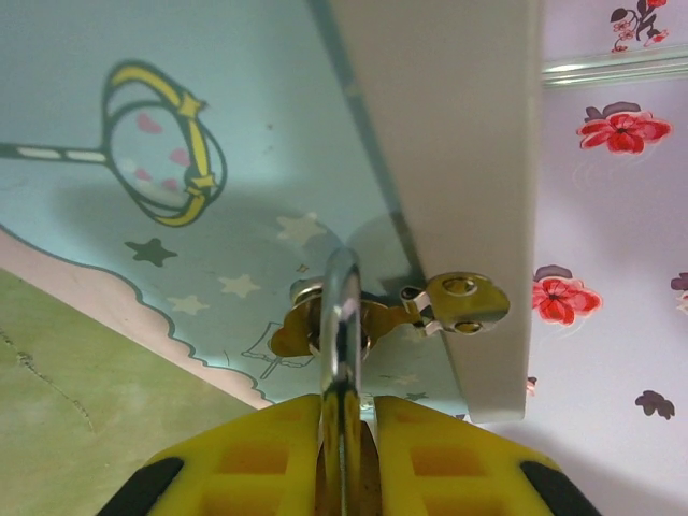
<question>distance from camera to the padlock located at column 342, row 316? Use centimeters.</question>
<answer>Approximately 6.6 centimeters.</answer>
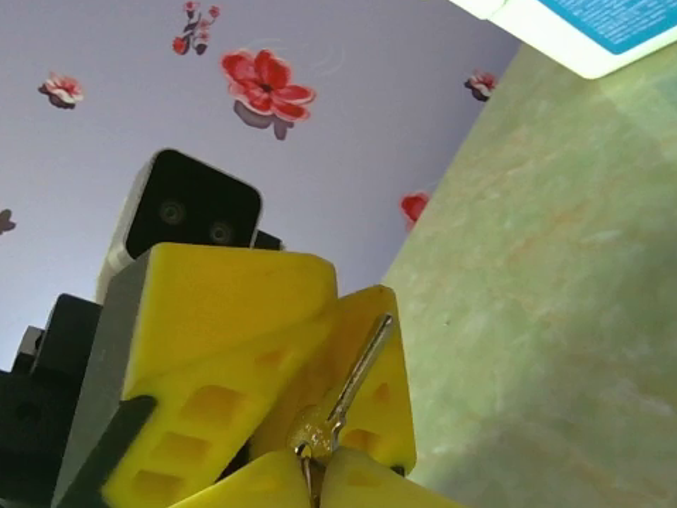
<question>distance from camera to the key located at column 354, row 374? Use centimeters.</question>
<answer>Approximately 9.8 centimeters.</answer>
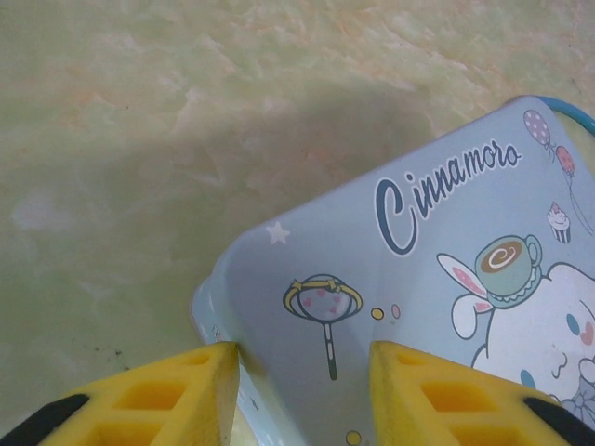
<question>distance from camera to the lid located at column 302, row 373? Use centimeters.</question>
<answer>Approximately 9.5 centimeters.</answer>
